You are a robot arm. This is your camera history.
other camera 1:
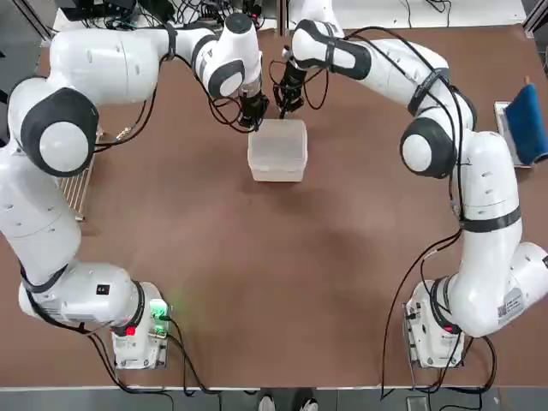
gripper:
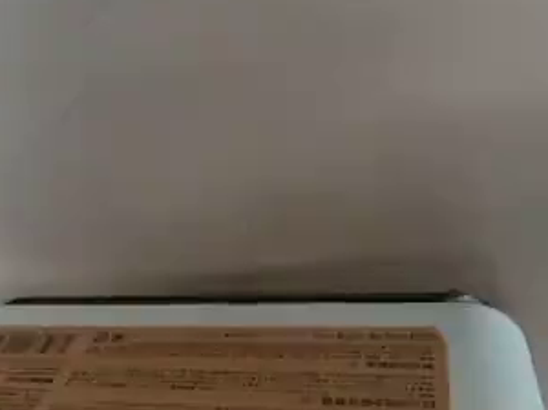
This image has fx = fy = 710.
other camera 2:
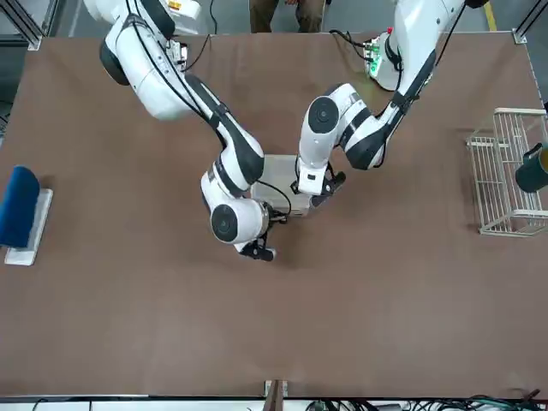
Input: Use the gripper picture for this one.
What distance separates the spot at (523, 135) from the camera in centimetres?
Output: roughly 21.0 cm
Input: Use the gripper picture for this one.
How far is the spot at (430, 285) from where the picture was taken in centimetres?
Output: roughly 24.0 cm
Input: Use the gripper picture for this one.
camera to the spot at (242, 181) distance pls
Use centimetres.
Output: roughly 23.1 cm
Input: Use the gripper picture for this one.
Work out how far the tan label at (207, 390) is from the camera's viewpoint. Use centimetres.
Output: roughly 20.6 cm
